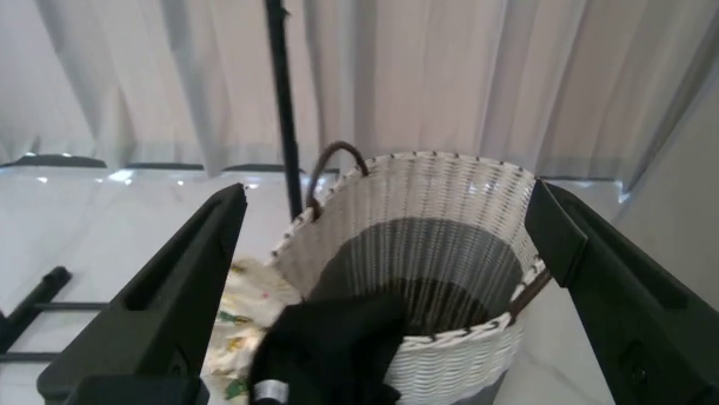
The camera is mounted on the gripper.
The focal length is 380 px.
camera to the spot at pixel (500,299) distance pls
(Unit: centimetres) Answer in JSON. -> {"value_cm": 73.2}
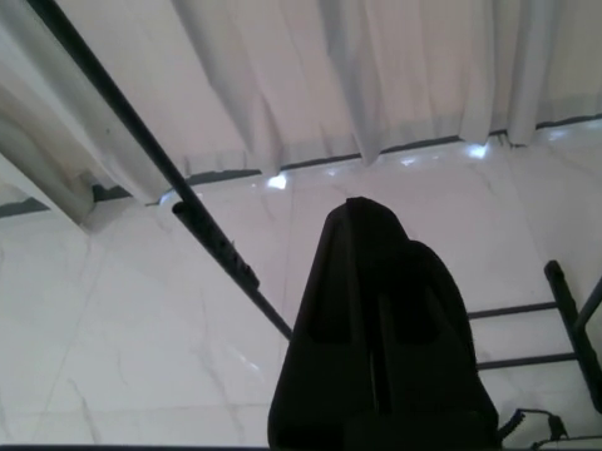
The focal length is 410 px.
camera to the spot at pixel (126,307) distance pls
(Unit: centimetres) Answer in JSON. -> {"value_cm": 149.8}
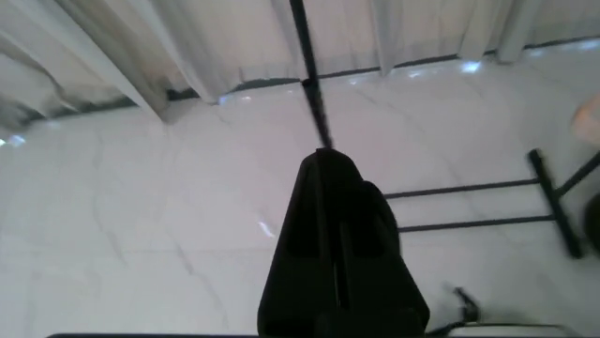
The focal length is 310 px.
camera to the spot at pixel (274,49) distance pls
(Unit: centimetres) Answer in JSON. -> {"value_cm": 147.8}
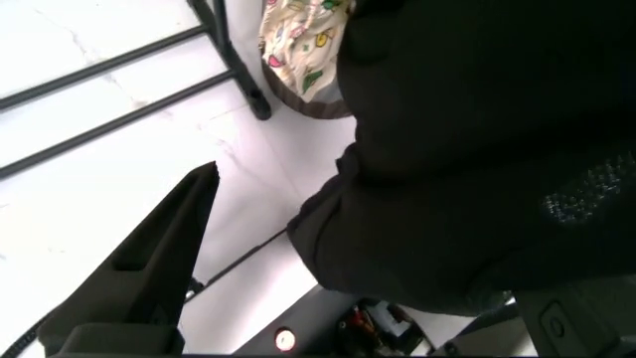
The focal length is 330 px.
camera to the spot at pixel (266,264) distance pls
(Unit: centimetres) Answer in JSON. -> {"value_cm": 44.5}
